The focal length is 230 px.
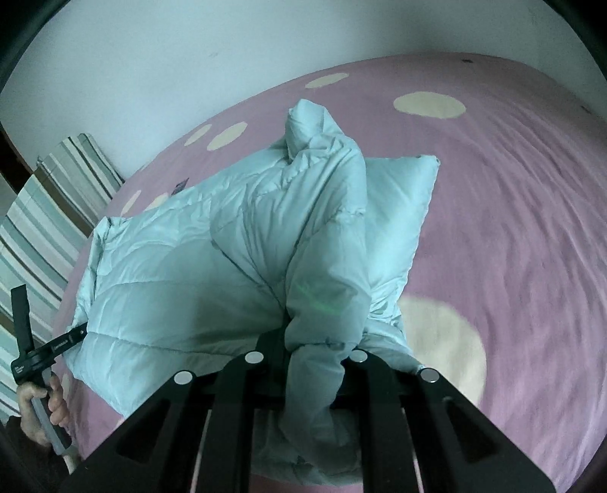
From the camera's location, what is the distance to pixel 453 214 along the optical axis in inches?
5.39

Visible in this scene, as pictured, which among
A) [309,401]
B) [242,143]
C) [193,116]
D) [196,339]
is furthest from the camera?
[193,116]

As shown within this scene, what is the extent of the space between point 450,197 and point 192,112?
84.0 cm

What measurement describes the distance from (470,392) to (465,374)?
0.010 m

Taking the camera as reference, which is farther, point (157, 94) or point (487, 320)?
point (157, 94)

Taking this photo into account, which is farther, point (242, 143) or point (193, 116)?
point (193, 116)

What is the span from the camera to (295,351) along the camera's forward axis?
0.075m

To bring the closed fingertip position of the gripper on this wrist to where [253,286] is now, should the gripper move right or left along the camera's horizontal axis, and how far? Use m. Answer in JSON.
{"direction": "left", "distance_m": 0.033}

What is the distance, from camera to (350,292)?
0.266 feet

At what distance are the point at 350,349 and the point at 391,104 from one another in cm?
30.9

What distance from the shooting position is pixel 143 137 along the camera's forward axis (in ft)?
2.281

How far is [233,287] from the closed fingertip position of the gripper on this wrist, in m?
0.052

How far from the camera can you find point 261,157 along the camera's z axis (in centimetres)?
20.2

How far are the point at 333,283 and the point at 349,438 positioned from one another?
0.179 ft

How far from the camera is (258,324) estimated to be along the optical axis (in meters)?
0.126

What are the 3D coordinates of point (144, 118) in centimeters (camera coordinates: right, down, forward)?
(-63.7, -53.8, 62.7)

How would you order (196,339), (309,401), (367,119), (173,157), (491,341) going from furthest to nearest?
(173,157)
(367,119)
(196,339)
(491,341)
(309,401)

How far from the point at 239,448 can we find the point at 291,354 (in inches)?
1.57

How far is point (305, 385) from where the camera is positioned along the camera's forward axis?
2.48 inches

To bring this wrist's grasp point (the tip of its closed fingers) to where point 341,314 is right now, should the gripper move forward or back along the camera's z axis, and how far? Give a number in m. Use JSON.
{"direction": "back", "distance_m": 0.052}

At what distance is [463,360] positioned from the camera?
91 millimetres

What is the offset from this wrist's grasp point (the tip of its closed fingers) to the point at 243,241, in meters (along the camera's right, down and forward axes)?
(-0.043, -0.046, 0.021)

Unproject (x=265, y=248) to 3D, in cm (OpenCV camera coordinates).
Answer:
(-2.4, -0.4, 13.6)

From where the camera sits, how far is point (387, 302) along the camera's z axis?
4.22 inches

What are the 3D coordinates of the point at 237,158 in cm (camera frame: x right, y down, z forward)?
(-10.2, -14.4, 31.2)

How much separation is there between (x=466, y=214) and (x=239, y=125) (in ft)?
1.468

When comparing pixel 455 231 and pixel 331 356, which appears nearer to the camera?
pixel 331 356
